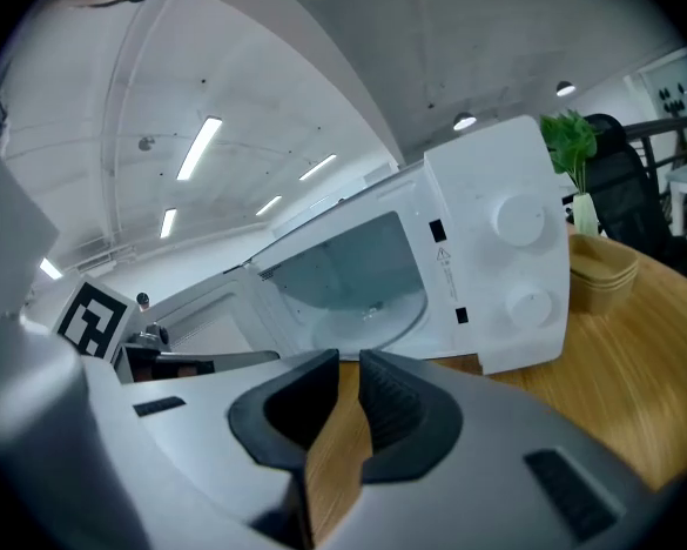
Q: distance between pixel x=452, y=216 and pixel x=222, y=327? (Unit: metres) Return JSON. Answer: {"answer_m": 0.345}
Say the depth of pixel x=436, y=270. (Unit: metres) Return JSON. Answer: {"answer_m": 0.170}
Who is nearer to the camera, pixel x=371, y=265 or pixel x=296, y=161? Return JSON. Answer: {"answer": "pixel x=371, y=265"}
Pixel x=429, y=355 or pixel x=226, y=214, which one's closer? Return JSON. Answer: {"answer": "pixel x=429, y=355"}
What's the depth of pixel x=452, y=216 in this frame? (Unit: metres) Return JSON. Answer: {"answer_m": 0.118}
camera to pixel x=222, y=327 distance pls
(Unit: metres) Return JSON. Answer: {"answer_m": 0.260}
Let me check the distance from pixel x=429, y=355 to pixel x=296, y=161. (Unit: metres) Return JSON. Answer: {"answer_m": 4.672}
